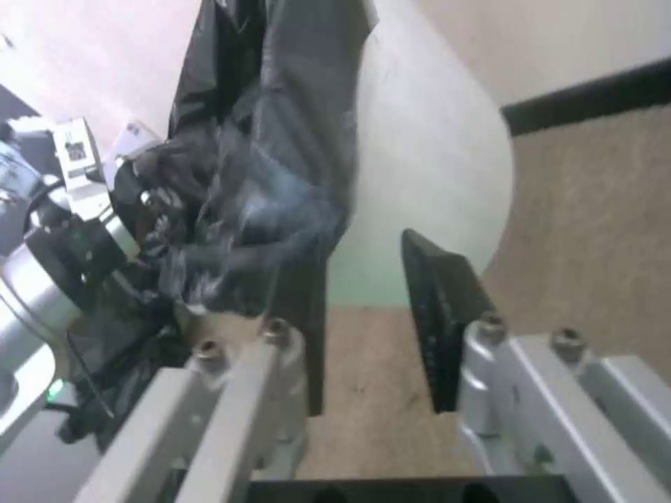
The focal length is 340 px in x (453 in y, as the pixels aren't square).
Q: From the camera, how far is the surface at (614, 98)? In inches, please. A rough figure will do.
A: 20
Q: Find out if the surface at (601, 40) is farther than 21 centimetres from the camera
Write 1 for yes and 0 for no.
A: 1
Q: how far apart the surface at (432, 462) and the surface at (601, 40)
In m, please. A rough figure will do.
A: 0.51
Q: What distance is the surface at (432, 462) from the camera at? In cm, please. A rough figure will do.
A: 49
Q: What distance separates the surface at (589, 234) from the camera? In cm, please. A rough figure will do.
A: 47
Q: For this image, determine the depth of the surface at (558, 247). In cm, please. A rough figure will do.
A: 50
